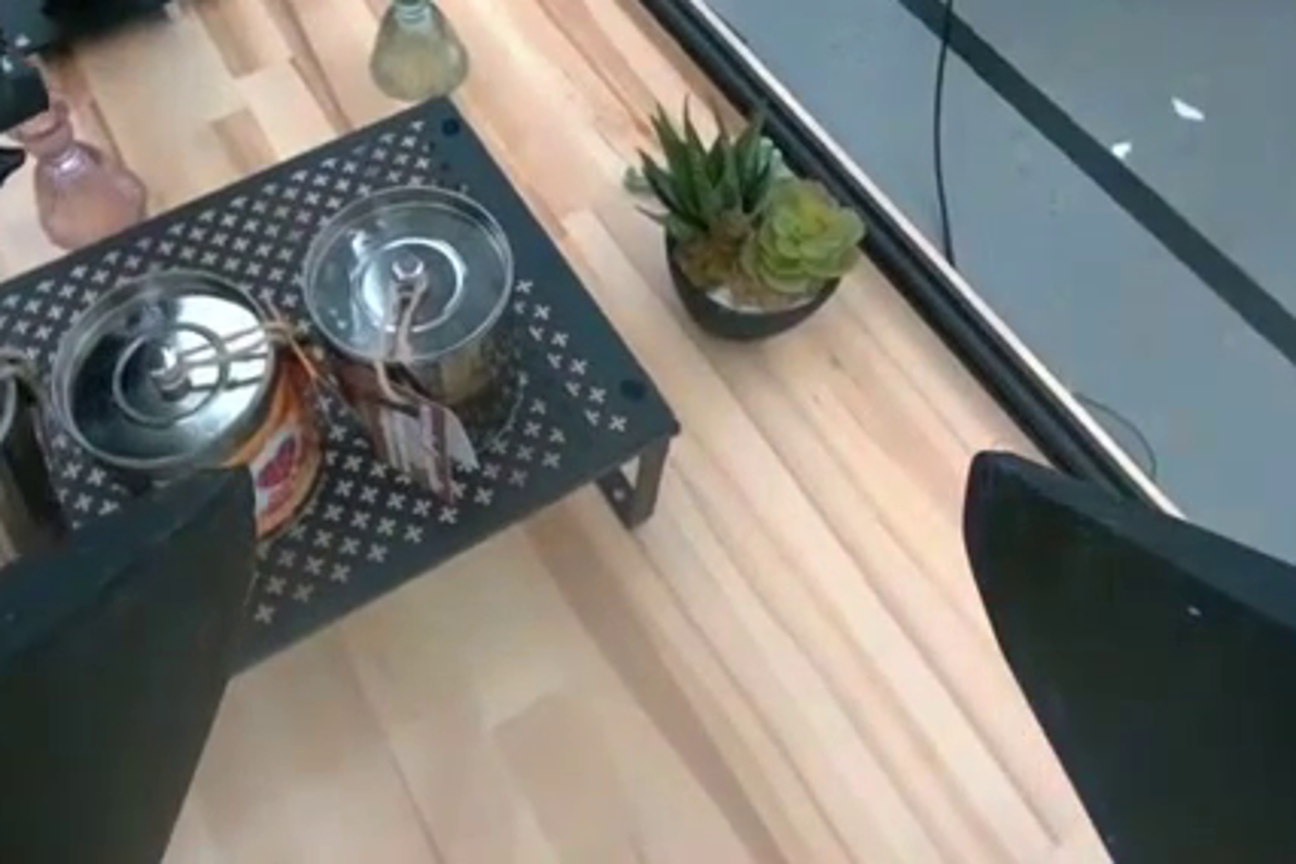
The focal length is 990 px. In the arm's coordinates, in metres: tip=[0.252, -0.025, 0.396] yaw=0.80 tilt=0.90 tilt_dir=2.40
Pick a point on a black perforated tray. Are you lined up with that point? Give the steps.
Black perforated tray: pixel (375, 533)
Spot straight below the gripper: (579, 818)
Offset right in the picture ≈ -0.081 m
Offset up in the picture ≈ 0.093 m
Picture right, in the arm's axes = (cos(yaw), sin(yaw)) = (cos(0.80), sin(0.80)) = (0.697, 0.717)
Picture up, in the arm's axes = (-sin(yaw), cos(yaw)) = (-0.717, 0.697)
Move = offset right · picture right + offset up · picture up = -0.081 · (0.697, 0.717) + 0.093 · (-0.717, 0.697) = (-0.123, 0.007) m
Goal = tip + move = (0.252, -0.025) + (-0.123, 0.007) = (0.129, -0.018) m
Distance to move = √((-0.123)² + 0.007²) = 0.123 m
Lined up (within 0.02 m)? 0.123 ≥ 0.02, so no
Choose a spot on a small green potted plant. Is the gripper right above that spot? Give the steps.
Small green potted plant: pixel (762, 235)
Spot straight below the gripper: (579, 818)
Offset right in the picture ≈ 0.107 m
Offset up in the picture ≈ 0.278 m
Picture right, in the arm's axes = (cos(yaw), sin(yaw)) = (cos(0.80), sin(0.80)) = (0.697, 0.717)
Picture up, in the arm's axes = (-sin(yaw), cos(yaw)) = (-0.717, 0.697)
Move = offset right · picture right + offset up · picture up = 0.107 · (0.697, 0.717) + 0.278 · (-0.717, 0.697) = (-0.125, 0.270) m
Goal = tip + move = (0.252, -0.025) + (-0.125, 0.270) = (0.127, 0.245) m
Distance to move = √((-0.125)² + 0.270²) = 0.298 m
Lined up (within 0.02 m)? 0.298 ≥ 0.02, so no
